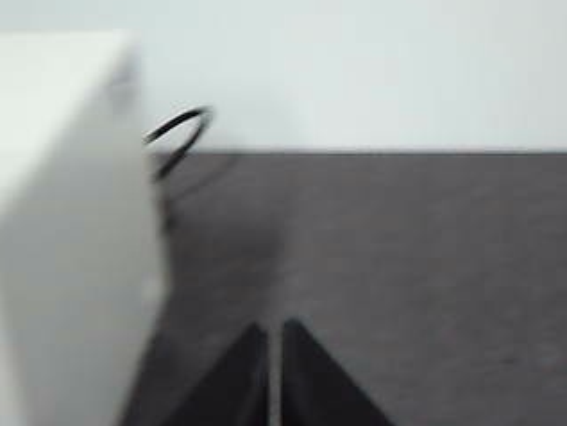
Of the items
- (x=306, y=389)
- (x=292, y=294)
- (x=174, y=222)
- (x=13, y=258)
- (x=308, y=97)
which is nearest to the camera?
(x=306, y=389)

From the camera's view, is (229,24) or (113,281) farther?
(229,24)

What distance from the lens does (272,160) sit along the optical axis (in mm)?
746

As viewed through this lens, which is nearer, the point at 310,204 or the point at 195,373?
the point at 195,373

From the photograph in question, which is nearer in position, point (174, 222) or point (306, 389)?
point (306, 389)

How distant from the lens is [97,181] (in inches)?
14.73

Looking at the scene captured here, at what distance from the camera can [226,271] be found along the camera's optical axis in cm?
59.5

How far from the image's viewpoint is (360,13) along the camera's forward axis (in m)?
0.681

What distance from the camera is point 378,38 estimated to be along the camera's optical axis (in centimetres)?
69.2

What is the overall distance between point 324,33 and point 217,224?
0.634ft

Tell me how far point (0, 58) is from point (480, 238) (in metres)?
0.372

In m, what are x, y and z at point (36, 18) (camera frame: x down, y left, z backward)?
(-0.175, 0.222, -0.713)

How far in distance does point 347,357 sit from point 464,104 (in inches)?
11.89

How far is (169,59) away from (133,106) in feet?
1.003

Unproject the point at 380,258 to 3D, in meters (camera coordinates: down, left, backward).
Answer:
(0.033, -0.071, -0.599)

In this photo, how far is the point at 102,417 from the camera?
39.7 cm

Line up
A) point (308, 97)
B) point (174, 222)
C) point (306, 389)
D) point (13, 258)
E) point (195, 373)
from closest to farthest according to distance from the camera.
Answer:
1. point (306, 389)
2. point (13, 258)
3. point (195, 373)
4. point (174, 222)
5. point (308, 97)

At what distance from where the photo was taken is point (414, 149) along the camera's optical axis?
2.436 feet

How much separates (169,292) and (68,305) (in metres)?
0.230

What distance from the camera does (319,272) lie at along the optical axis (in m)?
0.587

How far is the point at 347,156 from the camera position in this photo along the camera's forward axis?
74.5 centimetres

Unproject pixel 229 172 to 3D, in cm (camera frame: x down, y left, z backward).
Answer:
(-3.7, 4.9, -72.9)

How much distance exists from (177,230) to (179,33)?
0.184 metres
